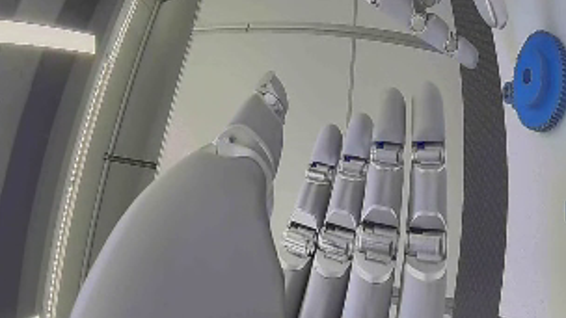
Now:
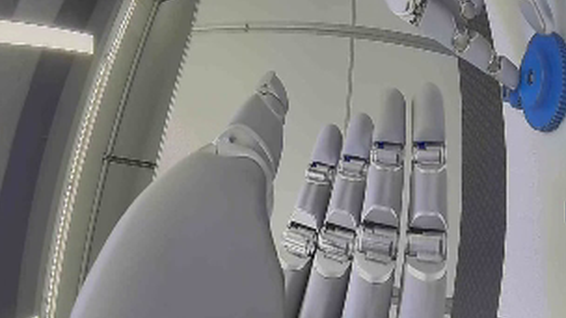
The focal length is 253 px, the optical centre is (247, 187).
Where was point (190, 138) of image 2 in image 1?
[191, 138]
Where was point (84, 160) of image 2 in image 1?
[86, 159]
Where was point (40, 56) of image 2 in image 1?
[41, 56]
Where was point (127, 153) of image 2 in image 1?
[129, 153]
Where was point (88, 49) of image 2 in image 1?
[90, 49]
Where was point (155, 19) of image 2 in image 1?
[156, 19]
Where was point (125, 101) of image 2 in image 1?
[127, 101]
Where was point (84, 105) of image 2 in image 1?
[86, 104]
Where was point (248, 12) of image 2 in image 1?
[250, 12]
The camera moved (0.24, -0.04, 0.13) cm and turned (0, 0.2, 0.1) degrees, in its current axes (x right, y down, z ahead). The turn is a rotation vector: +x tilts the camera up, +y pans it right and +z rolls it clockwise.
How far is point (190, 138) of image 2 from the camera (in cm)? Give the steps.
Match in image 1: (191, 138)
Lens distortion: too large to triangulate
Depth by eye ~ 110.8 cm
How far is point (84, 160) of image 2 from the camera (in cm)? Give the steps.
Match in image 1: (86, 159)
Lens distortion: too large to triangulate
Depth by eye ~ 150.7 cm
